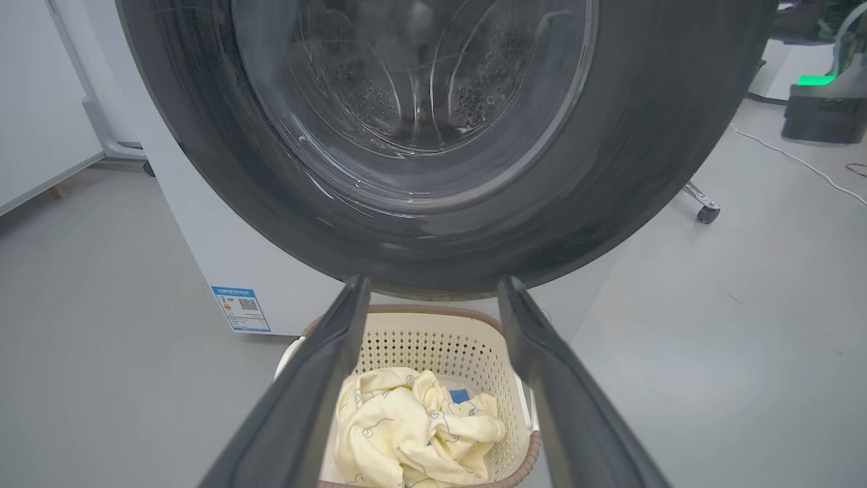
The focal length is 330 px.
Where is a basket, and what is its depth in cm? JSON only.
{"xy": [443, 339], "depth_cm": 49.9}
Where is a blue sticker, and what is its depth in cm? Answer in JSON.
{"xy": [236, 299], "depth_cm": 50.9}
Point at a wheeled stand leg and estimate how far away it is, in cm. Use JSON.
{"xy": [708, 212], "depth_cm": 97.4}
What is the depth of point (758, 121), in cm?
198.9
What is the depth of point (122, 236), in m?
0.802
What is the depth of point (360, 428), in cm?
36.4
